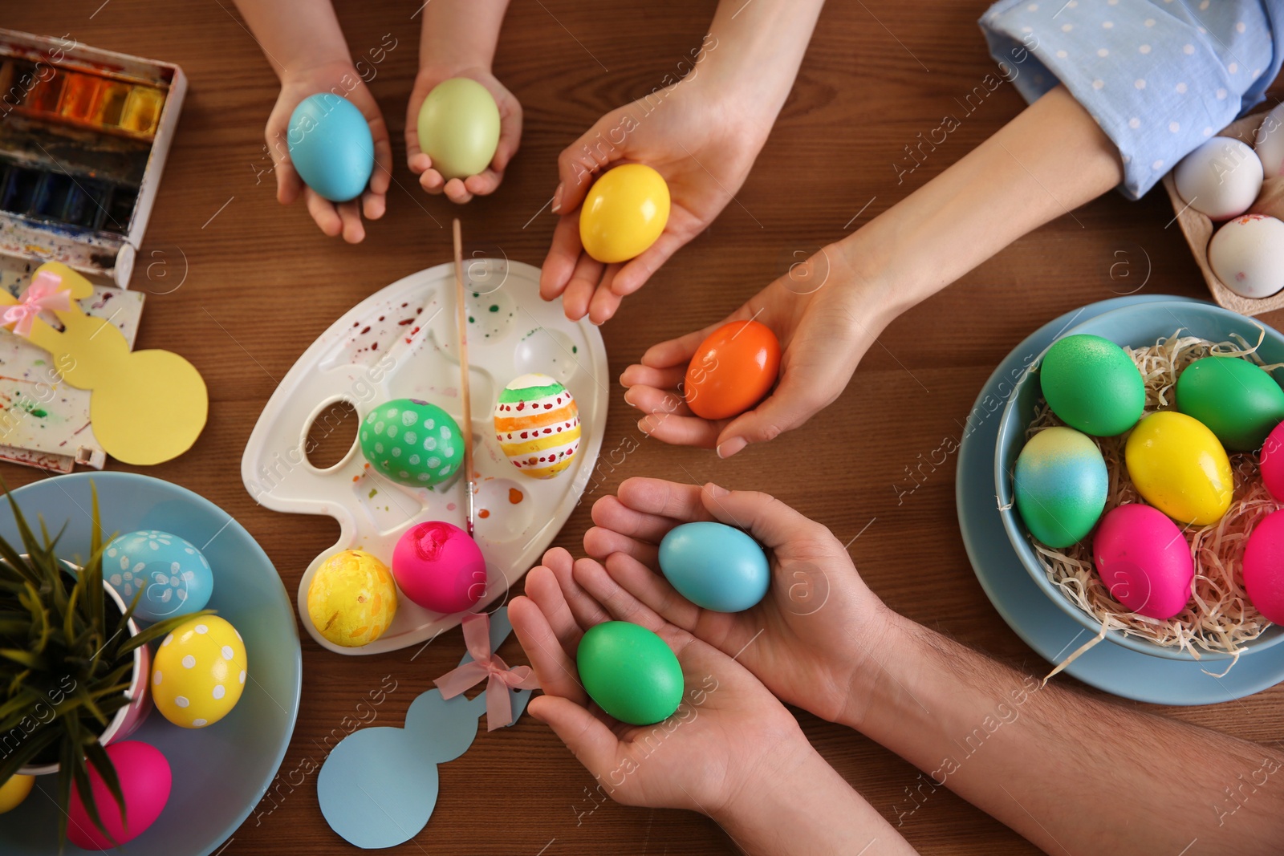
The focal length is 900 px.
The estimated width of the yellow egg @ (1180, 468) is 1.7 in.
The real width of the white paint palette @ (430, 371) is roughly 6.6 in.
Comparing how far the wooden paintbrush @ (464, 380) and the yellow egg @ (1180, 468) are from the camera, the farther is the wooden paintbrush.
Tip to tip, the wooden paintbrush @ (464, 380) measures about 6.8 in.
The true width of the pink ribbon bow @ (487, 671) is 2.3 in.
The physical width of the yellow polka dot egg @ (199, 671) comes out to 1.7 in.
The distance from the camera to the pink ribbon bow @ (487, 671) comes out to 18.1 in.
